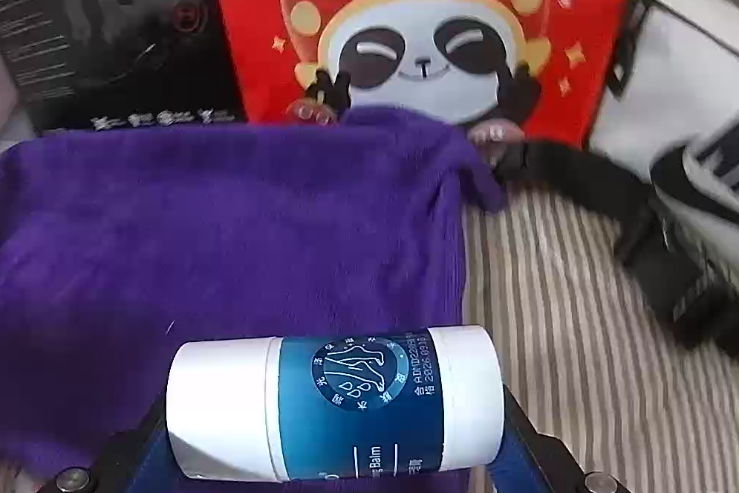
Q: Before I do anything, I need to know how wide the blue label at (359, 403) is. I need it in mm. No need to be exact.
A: 35 mm
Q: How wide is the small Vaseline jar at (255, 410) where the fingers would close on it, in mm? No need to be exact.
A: 32 mm
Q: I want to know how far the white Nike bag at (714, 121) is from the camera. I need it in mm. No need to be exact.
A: 174 mm
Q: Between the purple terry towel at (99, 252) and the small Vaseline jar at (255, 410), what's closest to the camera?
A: the small Vaseline jar
